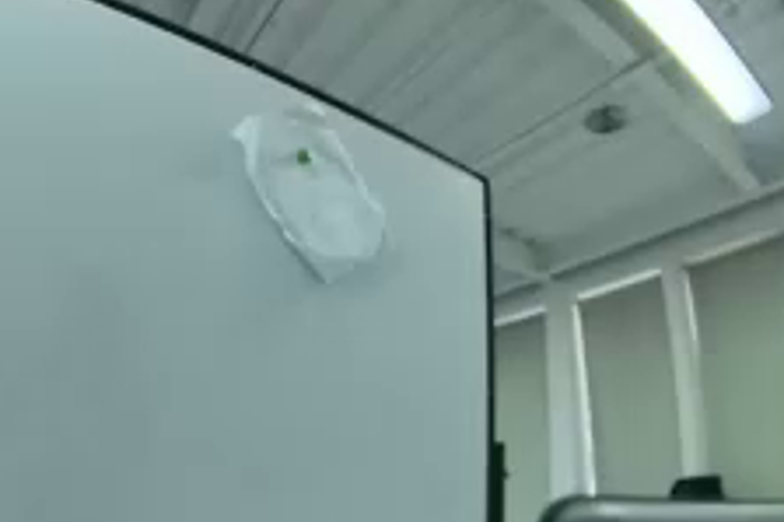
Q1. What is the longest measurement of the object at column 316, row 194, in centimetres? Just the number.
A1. 28

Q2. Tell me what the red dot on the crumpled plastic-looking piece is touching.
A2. The dot is green rather than red, and it sits on the whitish crumpled piece against the board.

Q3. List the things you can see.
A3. I can see a large board with a dark frame, a whitish crumpled sheet or bag on it, a ceiling with a bright light, and tall covered windows.

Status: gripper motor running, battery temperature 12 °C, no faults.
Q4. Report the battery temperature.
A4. The battery temperature is 12 °C.

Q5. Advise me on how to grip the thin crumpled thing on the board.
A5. Pinch a loose edge gently and pull it away slowly, since it looks thin and could tear.

